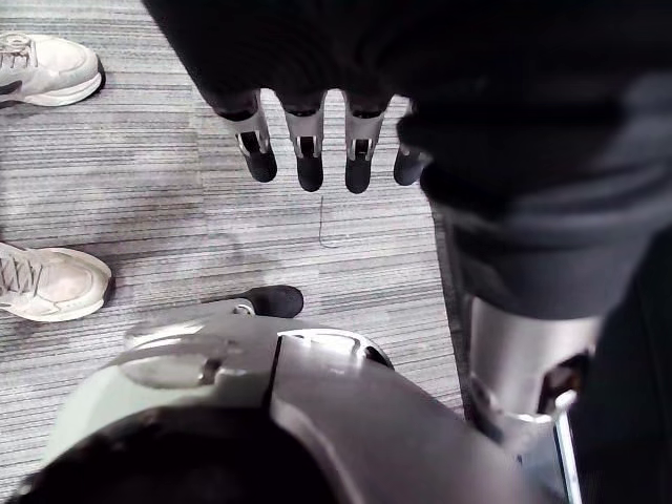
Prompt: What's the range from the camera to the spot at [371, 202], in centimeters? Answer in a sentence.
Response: Seen from the camera, the spot at [371, 202] lies at a depth of 64.1 centimeters.

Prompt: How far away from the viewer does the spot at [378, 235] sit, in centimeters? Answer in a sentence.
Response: From where the picture was taken, the spot at [378, 235] is about 63.3 centimeters away.

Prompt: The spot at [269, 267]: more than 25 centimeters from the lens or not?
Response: yes

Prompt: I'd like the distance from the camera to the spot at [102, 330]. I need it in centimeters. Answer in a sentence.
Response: The spot at [102, 330] is at a depth of 50.3 centimeters.

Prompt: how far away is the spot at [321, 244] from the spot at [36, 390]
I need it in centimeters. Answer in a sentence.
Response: The segment joining the spot at [36, 390] and the spot at [321, 244] has a length of 49.3 centimeters.

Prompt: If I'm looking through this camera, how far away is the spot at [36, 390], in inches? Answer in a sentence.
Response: The spot at [36, 390] appears at a camera distance of 18.6 inches.

